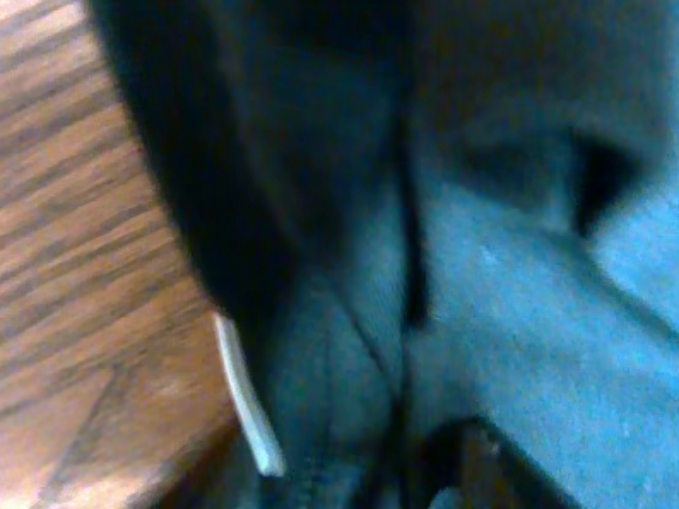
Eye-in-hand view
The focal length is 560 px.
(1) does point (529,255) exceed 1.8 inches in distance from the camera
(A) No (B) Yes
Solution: B
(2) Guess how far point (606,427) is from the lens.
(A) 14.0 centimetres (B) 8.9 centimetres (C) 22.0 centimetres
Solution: B
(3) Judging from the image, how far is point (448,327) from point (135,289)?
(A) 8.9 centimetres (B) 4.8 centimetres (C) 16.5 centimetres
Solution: B
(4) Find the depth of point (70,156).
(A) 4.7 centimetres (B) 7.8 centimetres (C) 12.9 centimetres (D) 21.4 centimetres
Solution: B
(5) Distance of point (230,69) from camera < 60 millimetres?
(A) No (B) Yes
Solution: A
